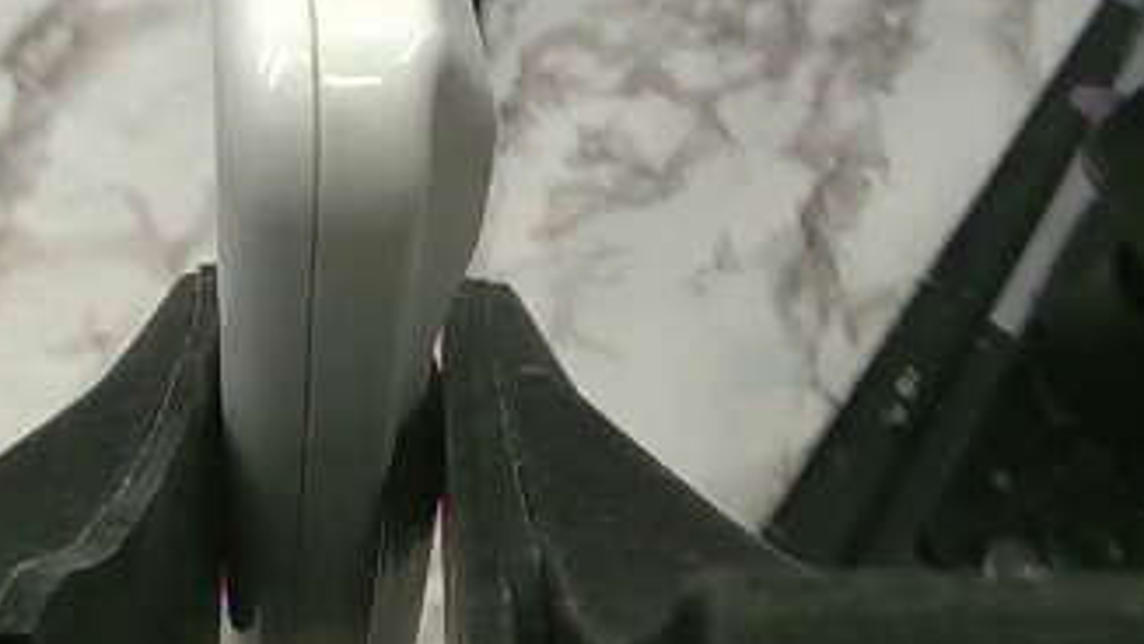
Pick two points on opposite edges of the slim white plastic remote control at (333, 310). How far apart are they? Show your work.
Physical span ≈ 1.6 cm
Edge pixels: (222, 312), (446, 308)
Span in the image = √((446 − 222)² + (312 − 308)²) = 224 px
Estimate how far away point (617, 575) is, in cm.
7.4
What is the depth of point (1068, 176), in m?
0.555
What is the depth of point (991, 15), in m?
0.623
